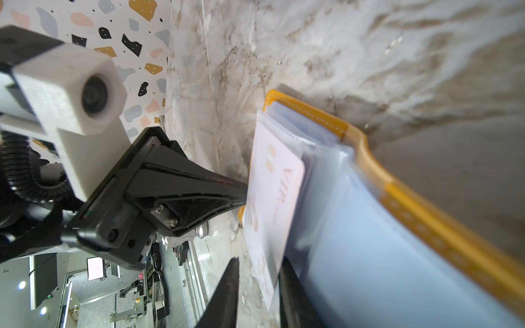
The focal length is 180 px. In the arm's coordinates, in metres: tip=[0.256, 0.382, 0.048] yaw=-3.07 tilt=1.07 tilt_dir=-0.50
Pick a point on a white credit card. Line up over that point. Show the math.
White credit card: at (276, 167)
Where the gripper would land: (269, 262)
Gap right in the image ≈ 0.009 m
Gap up in the image ≈ 0.047 m
Image right, in the arm's axes = (cos(yaw), sin(yaw)) = (cos(-3.07), sin(-3.07)) = (-0.997, -0.072)
Image up, in the arm's axes = (-sin(yaw), cos(yaw)) = (0.072, -0.997)
Move = gap right * image right + gap up * image up = 0.009 * (-0.997, -0.072) + 0.047 * (0.072, -0.997) = (-0.006, -0.048) m
Target = tip + move = (0.256, 0.382) + (-0.006, -0.048) = (0.250, 0.334) m
Length of the move = sqrt((-0.006)^2 + (-0.048)^2) = 0.048 m
Lined up before moving (within 0.02 m)? 0.048 >= 0.02, so no
